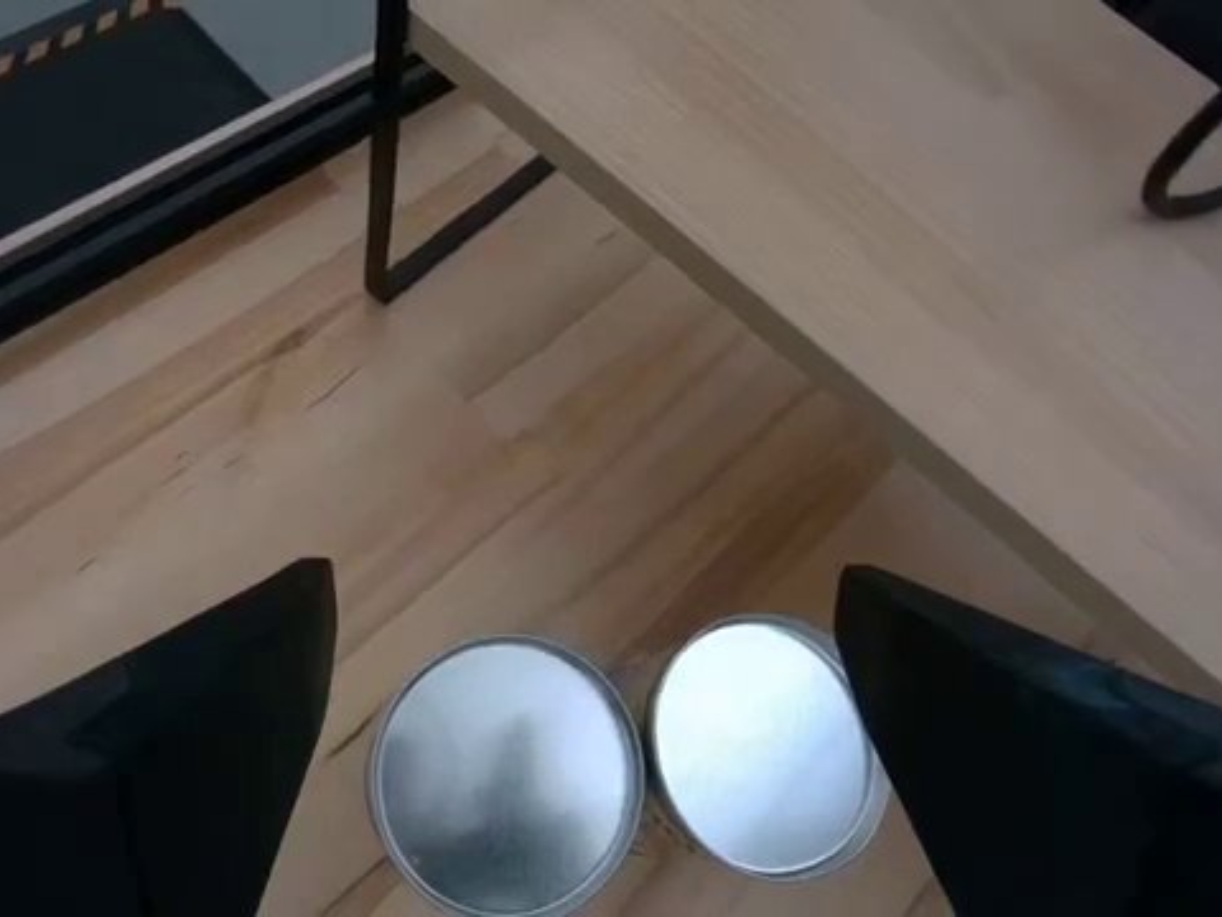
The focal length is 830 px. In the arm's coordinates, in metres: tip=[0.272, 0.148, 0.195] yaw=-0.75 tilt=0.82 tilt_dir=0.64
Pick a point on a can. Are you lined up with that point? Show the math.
Can: at (505, 773)
Spot straight below the gripper: (488, 733)
Error right in the picture: about 0.005 m
Error up in the picture: about -0.009 m
Picture right, in the arm's axes = (cos(yaw), sin(yaw)) = (cos(-0.75), sin(-0.75)) = (0.732, -0.682)
Picture up, in the arm's axes = (-sin(yaw), cos(yaw)) = (0.682, 0.732)
Move = error right * picture right + error up * picture up = 0.005 * (0.732, -0.682) + (-0.009) * (0.682, 0.732) = (-0.002, -0.010) m
Target = tip + move = (0.272, 0.148) + (-0.002, -0.010) = (0.270, 0.138) m
Distance to move = sqrt((-0.002)^2 + (-0.010)^2) = 0.010 m
Lined up (within 0.02 m)? 0.010 < 0.02, so yes
